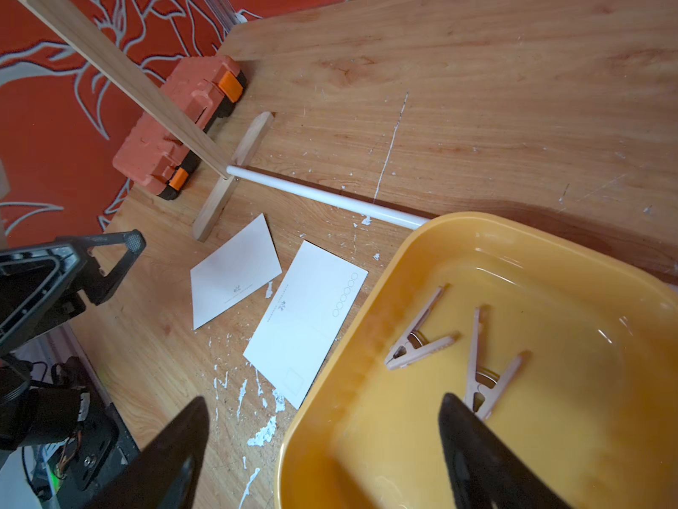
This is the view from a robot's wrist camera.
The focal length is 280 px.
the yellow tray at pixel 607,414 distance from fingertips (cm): 20.2
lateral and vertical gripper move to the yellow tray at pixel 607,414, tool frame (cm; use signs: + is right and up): [17.7, -8.0]
